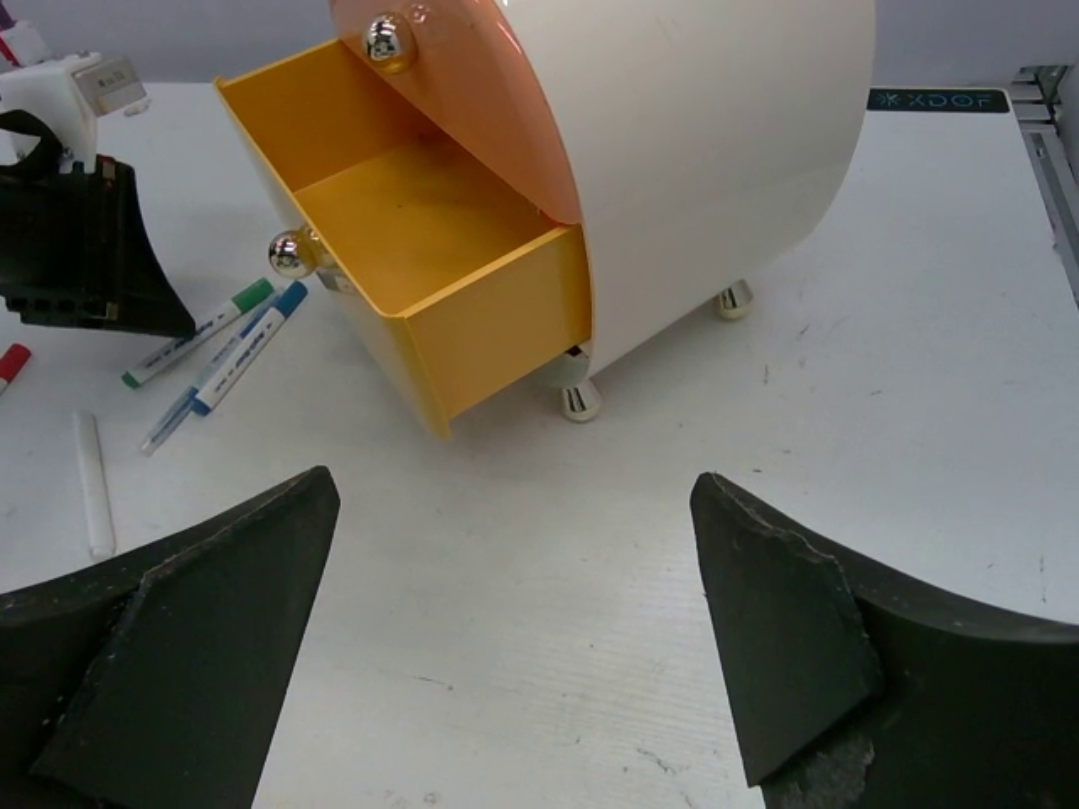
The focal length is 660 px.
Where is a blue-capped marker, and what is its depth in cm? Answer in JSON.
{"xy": [272, 321], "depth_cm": 47.7}
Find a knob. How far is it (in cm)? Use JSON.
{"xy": [391, 49], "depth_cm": 26.8}
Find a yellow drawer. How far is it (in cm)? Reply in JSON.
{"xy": [466, 294], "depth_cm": 24.3}
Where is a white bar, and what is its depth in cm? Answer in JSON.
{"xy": [91, 471], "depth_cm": 42.8}
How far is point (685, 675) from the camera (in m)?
0.320
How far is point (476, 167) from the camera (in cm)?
39.7
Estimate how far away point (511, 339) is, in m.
0.275
